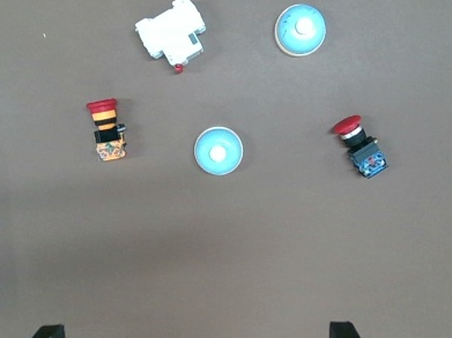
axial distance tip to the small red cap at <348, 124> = 409 millimeters.
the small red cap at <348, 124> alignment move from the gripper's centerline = Right by 168 millimeters; up by 70 millimeters.
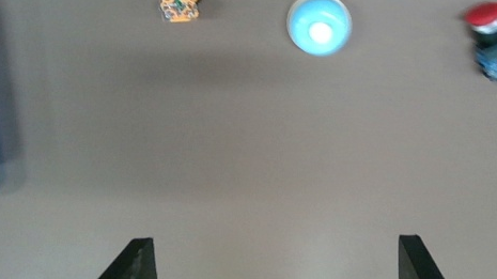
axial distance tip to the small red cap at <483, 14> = 262 millimeters.
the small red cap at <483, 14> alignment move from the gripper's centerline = Right by 194 millimeters; up by 109 millimeters.
